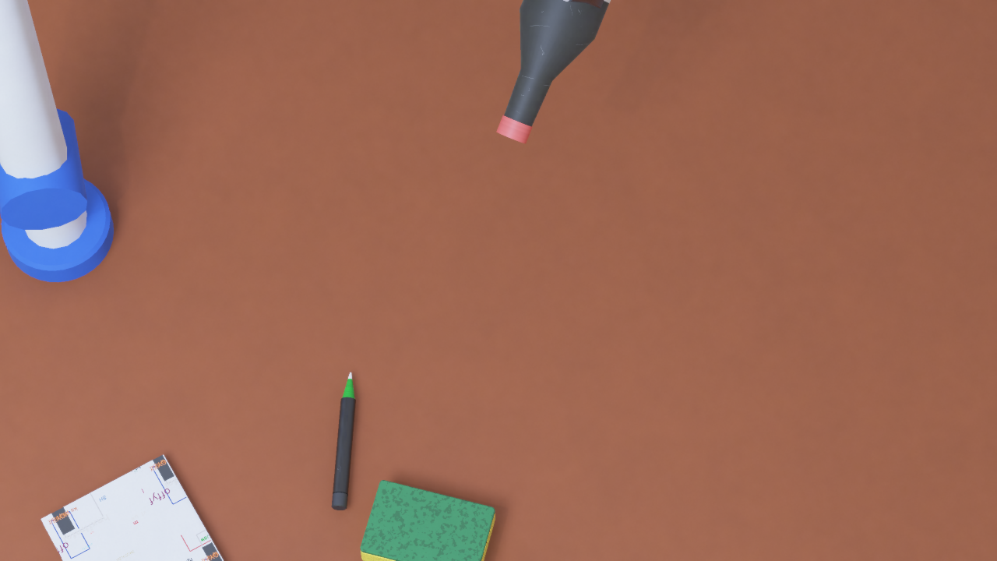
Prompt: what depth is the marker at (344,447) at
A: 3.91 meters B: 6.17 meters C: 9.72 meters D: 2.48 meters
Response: D

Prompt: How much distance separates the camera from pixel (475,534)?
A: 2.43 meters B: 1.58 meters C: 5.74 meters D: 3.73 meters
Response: A

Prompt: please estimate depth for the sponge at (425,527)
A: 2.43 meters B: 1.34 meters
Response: A

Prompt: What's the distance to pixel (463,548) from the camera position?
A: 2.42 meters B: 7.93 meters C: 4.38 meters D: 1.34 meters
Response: A

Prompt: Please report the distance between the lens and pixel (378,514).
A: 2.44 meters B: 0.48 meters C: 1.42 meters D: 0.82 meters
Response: A

